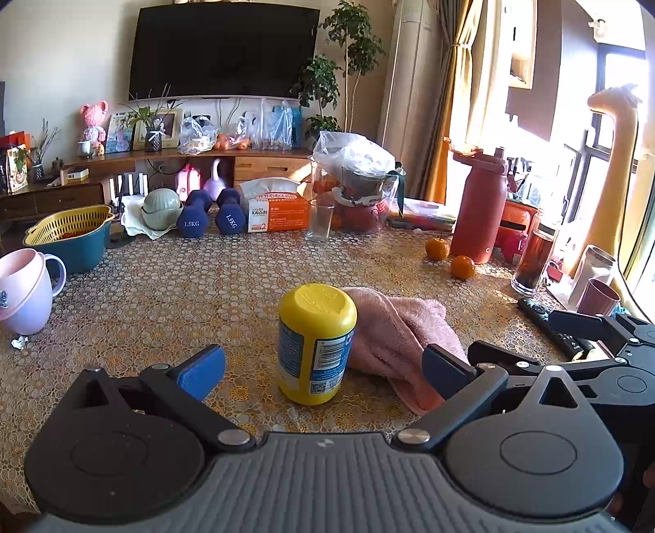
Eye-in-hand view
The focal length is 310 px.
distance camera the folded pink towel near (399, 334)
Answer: It's roughly 10.7 in from the lens.
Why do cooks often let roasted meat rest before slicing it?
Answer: Resting helps the meat hold on to its juices when it is cut.
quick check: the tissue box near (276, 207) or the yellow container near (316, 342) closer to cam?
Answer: Going with the yellow container.
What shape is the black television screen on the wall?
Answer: Wide rectangle
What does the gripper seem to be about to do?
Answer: Pick up the yellow canister
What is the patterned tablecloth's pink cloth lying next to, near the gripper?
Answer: The pink cloth is lying next to a yellow canister with a blue label.
